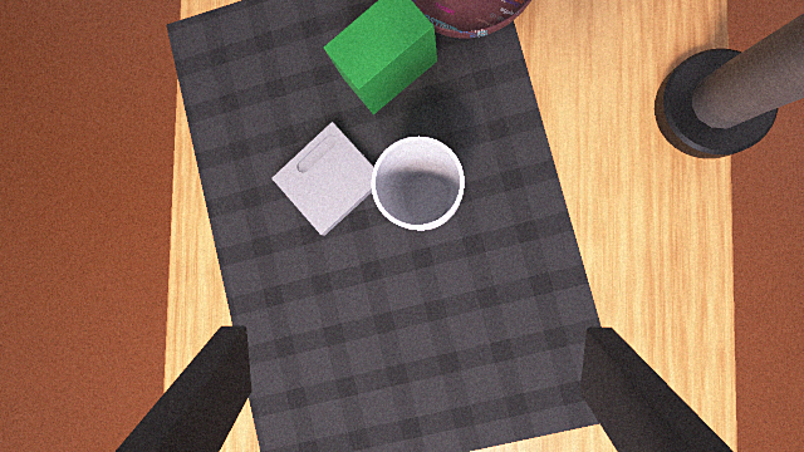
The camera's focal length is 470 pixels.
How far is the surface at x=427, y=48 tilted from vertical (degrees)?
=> 0
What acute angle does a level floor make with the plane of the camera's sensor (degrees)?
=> 7
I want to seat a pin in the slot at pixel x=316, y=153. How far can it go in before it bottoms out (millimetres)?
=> 3
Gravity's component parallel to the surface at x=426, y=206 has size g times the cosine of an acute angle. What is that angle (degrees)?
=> 90
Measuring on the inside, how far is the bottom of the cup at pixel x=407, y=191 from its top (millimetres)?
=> 98
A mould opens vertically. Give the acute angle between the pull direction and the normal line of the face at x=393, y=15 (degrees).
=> 0
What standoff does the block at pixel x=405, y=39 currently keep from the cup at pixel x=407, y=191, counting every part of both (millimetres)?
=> 62
